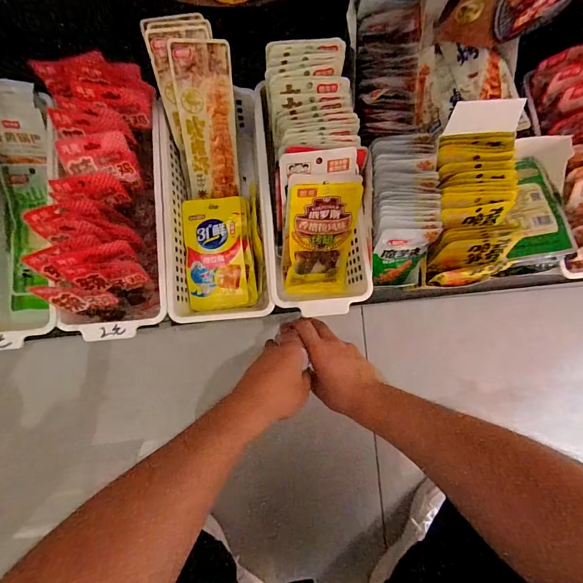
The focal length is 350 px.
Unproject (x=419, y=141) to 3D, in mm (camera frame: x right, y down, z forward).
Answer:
(145, -170, 392)

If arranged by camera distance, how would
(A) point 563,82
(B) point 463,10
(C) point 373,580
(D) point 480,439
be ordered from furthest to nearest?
(C) point 373,580
(A) point 563,82
(B) point 463,10
(D) point 480,439

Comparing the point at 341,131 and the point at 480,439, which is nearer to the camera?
the point at 480,439

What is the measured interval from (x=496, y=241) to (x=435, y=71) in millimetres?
229

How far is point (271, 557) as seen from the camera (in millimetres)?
621

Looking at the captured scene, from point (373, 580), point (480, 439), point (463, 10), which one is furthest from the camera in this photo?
point (373, 580)

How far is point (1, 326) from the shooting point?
467 millimetres

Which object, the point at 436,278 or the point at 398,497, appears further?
the point at 398,497

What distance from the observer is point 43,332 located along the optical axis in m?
0.405

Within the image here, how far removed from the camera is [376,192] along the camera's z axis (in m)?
0.397

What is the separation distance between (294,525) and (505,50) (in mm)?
796

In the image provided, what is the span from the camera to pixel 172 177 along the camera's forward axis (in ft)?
1.472

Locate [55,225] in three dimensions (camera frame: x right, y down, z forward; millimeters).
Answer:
(-256, -72, 383)

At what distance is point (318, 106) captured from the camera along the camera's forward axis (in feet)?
1.291

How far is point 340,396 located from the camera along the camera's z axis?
0.373 meters

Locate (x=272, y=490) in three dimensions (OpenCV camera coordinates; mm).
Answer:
(-34, 367, 648)

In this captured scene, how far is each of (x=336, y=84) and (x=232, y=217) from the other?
203 millimetres

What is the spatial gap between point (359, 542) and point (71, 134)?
76.1 centimetres

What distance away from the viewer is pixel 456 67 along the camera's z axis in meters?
0.429

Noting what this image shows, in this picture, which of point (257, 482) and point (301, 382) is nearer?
point (301, 382)

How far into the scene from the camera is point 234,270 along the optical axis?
0.466m

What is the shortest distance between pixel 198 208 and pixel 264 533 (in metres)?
0.571

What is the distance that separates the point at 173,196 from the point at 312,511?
59.1 cm
